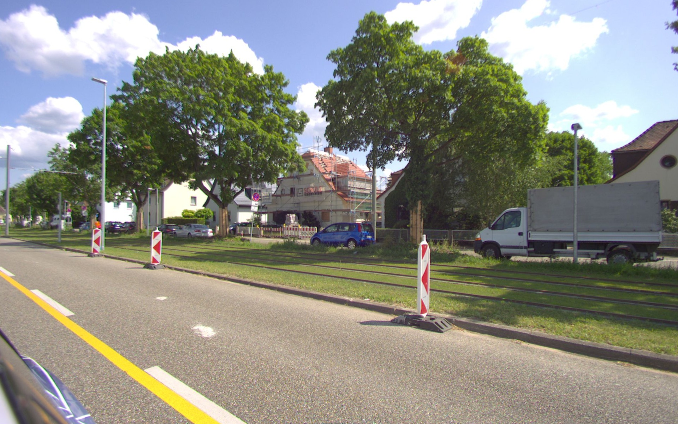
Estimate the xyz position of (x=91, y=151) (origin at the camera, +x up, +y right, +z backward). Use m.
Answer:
(5.59, -23.38, -34.00)

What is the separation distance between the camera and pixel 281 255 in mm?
16638

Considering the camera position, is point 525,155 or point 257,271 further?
point 525,155

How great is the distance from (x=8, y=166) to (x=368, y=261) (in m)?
47.1

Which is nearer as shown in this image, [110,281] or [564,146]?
[110,281]

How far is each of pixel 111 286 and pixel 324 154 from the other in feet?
124

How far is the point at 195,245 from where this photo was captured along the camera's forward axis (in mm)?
23849

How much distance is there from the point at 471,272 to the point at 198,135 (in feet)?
79.0

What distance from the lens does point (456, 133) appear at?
1564cm

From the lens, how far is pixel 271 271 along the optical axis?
35.9ft

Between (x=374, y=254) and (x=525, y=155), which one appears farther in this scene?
(x=374, y=254)

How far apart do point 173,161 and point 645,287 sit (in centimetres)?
2721

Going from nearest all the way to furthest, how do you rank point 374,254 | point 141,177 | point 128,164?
point 374,254, point 141,177, point 128,164

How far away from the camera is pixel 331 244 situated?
19747mm

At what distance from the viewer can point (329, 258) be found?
1555 centimetres

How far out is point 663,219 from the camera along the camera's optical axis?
10799 millimetres

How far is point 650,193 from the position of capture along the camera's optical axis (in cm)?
1105

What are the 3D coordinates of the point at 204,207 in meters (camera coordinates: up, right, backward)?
(0.48, -20.46, -55.87)

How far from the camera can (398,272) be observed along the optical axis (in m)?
10.8

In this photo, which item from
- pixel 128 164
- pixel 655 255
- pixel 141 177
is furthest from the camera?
pixel 128 164

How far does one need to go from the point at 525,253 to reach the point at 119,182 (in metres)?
44.3

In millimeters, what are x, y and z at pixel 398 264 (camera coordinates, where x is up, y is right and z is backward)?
(-1925, 2378, -13033)

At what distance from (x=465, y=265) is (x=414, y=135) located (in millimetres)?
6215
